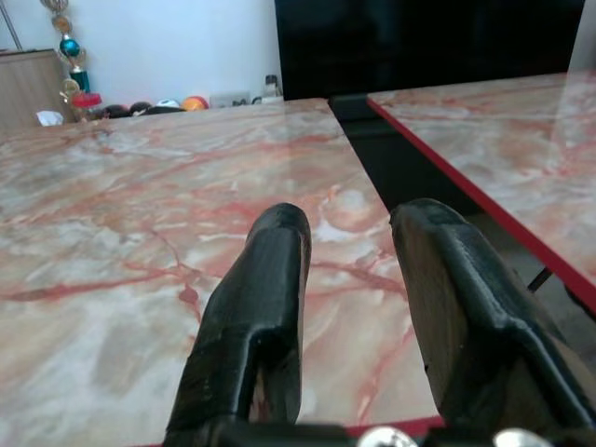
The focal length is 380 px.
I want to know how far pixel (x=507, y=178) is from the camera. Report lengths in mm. about 439 millimetres
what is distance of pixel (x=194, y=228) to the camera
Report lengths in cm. about 40.5 centimetres
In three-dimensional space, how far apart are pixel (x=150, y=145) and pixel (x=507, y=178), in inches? about 24.0 inches
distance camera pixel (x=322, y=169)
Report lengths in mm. about 527 millimetres
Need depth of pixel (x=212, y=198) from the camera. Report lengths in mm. about 472 millimetres
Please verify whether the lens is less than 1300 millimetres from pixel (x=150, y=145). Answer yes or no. yes
